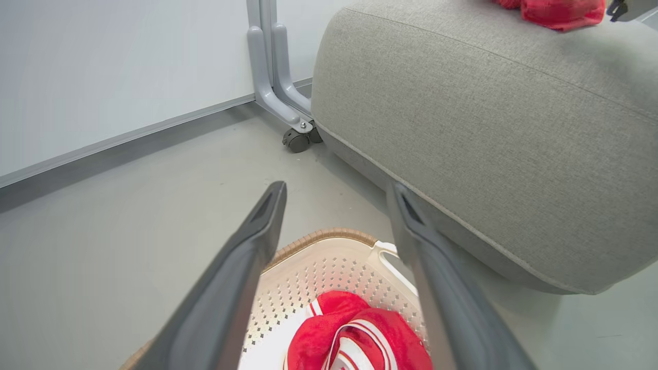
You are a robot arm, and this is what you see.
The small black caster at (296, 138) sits 60 cm from the camera.
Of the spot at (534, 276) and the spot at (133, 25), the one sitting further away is the spot at (133, 25).
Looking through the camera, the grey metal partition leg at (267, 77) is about 65 cm away.
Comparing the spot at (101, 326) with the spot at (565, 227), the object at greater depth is the spot at (101, 326).
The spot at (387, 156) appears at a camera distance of 42 cm.
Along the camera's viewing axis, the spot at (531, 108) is 26 cm out.
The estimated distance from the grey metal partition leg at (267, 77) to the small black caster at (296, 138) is 19 cm.
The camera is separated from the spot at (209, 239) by 44 cm.
